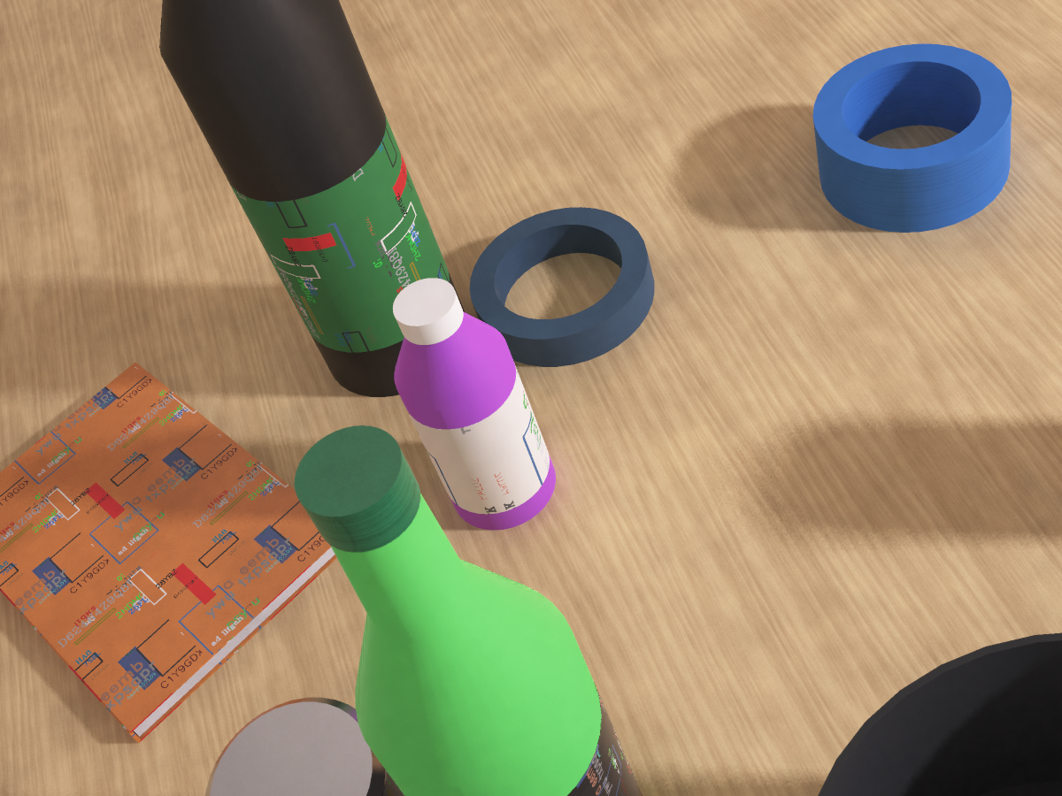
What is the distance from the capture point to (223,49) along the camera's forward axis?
24.58 inches

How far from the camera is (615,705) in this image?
0.641 meters

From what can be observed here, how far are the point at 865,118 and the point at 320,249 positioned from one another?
0.343 m

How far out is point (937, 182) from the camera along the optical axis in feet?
2.478

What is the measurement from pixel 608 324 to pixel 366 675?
1.226 ft

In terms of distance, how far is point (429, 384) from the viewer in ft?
2.110

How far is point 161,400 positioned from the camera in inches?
32.62

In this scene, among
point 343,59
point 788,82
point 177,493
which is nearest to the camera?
point 343,59

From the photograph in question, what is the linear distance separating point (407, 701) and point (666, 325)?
0.407 metres

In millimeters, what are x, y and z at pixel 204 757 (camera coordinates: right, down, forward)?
(-159, 176, 676)

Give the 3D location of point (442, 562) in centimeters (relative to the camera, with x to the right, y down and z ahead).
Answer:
(-2.5, 4.7, 39.2)

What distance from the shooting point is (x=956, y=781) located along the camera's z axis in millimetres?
554

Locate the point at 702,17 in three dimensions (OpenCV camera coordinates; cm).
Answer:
(11.9, -26.5, 96.0)

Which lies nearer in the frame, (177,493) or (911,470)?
(911,470)

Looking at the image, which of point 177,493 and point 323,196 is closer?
point 323,196

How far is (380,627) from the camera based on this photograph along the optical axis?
40.4 cm

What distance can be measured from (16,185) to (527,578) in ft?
1.855

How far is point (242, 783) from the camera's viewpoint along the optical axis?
0.535 metres

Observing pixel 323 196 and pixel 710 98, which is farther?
pixel 710 98

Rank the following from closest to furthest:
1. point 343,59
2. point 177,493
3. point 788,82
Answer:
point 343,59 → point 177,493 → point 788,82

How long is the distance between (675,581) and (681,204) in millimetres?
269

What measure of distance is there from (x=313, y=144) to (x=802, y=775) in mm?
367

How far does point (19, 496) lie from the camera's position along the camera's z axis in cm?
80.5
